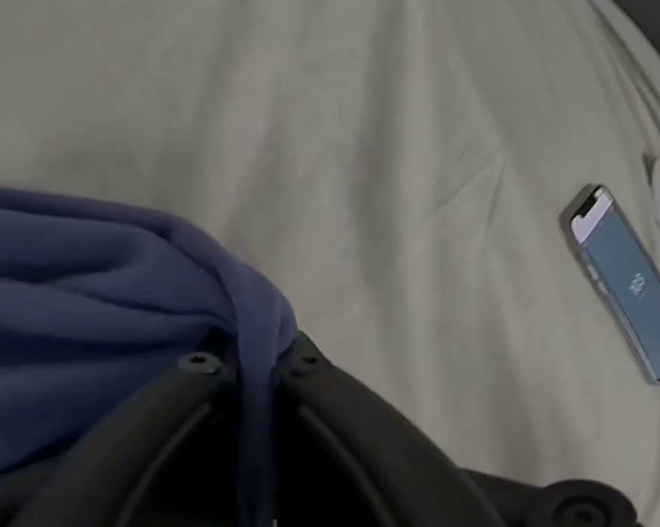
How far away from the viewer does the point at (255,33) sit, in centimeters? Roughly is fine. 17 centimeters.
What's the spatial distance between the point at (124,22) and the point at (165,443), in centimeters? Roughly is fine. 16 centimeters.
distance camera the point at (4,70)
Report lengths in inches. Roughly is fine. 5 inches.
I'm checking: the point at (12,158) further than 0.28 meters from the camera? No.
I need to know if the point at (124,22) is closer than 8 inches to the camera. Yes.
